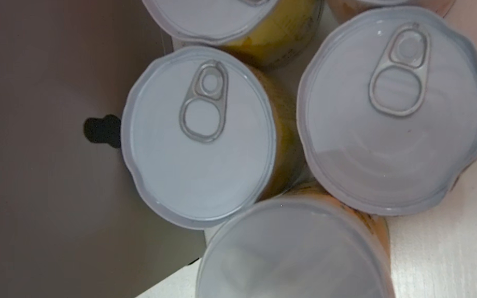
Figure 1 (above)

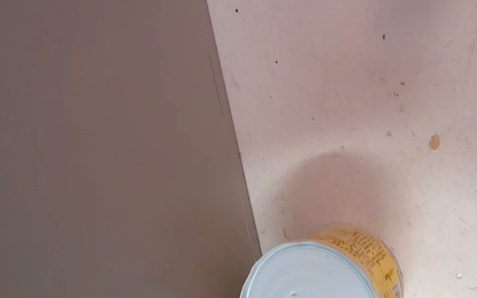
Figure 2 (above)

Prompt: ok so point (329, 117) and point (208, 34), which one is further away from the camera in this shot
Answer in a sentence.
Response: Point (208, 34), it's more distant.

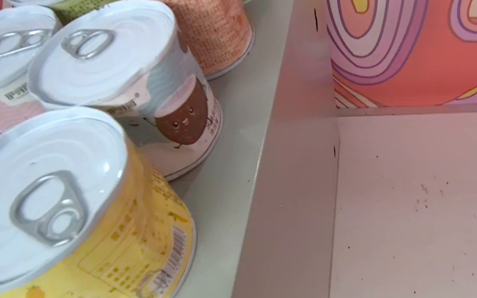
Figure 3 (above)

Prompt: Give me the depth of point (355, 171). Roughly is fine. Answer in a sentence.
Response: I'd estimate 58cm.

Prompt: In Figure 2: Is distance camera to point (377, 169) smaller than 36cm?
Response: Yes.

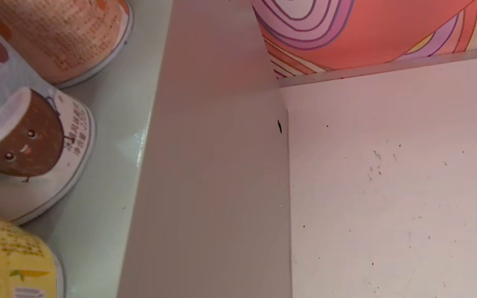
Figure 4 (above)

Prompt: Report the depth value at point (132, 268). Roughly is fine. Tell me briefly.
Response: About 16cm.

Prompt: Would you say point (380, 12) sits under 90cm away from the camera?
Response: Yes.

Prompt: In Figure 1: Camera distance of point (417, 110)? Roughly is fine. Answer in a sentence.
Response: The camera is 12cm from point (417, 110).

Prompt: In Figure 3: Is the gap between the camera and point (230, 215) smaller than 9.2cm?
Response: No.

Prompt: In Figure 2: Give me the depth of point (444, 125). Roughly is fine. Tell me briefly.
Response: 18cm from the camera.

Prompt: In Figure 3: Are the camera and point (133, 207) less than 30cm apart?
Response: Yes.

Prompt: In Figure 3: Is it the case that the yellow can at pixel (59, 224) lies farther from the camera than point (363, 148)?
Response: No.

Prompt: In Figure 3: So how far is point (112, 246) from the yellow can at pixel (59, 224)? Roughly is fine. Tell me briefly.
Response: Close to 2cm.

